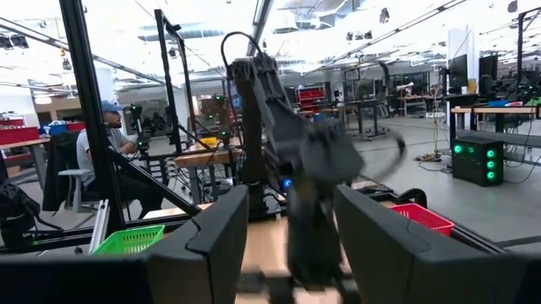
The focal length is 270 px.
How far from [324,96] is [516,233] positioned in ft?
12.727

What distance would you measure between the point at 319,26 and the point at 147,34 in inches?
118.16

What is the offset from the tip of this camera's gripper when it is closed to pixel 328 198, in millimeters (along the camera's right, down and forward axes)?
(49, 31, 168)

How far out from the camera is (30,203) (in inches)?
28.42

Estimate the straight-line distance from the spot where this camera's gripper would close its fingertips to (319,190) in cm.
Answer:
17.2

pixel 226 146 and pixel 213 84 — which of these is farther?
pixel 213 84

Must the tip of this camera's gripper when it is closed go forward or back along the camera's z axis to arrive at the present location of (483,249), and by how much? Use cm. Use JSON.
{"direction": "forward", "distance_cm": 34.7}

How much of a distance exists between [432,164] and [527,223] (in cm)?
178.3

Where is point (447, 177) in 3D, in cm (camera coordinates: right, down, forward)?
(208.8, 33.2, 319.5)

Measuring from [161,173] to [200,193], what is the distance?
0.334 meters

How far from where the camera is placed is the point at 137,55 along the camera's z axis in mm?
4561

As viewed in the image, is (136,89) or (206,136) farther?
(136,89)

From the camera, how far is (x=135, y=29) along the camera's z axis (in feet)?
14.440

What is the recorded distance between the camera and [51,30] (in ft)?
13.152

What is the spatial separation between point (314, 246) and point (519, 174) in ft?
12.578

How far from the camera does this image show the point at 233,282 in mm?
84

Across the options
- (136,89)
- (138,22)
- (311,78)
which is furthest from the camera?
(311,78)

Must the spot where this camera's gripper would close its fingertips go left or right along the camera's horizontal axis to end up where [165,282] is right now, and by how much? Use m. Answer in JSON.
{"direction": "left", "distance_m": 0.026}

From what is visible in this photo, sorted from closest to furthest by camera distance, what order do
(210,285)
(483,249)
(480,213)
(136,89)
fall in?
(210,285) → (483,249) → (480,213) → (136,89)

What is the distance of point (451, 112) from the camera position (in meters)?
3.473

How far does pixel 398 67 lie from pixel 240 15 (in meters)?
3.210

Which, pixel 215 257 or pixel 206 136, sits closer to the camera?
pixel 215 257

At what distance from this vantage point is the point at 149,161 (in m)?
2.005

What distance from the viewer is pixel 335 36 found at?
201.83 inches

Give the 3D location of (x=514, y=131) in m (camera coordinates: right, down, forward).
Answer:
(2.753, -0.203, 3.060)

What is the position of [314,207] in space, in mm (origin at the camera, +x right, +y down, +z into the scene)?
(47, 59, 282)

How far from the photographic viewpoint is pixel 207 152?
6.668 feet
